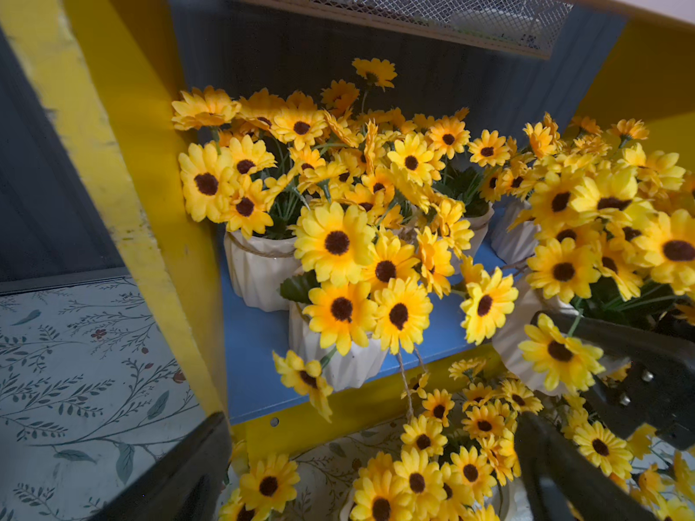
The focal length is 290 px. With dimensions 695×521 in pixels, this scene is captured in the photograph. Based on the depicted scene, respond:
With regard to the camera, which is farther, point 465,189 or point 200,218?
point 465,189

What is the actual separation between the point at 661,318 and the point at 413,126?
0.751 ft

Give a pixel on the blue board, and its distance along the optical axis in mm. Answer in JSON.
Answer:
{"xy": [260, 343], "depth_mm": 266}

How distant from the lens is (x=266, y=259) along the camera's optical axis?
24.6cm

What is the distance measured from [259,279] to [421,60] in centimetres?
39.9

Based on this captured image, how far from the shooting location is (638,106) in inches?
12.82

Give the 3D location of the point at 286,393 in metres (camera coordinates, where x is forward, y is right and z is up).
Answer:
(0.238, -0.047, -0.099)

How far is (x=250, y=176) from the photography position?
19.6 centimetres

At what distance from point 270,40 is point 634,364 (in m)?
0.462

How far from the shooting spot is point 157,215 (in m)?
0.117

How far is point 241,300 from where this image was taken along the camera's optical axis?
0.293m

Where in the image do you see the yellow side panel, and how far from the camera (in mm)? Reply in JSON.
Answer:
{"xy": [157, 225], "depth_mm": 115}

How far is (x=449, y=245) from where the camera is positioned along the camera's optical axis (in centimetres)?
17.1

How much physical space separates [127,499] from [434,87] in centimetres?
54.9

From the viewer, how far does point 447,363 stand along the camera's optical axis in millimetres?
297

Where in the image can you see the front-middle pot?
(511, 347)

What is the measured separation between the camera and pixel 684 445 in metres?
0.158

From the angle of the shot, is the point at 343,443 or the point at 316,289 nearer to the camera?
the point at 316,289

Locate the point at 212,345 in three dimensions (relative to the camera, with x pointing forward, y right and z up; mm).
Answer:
(200, -88, -52)

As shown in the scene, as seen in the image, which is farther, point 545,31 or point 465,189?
point 545,31
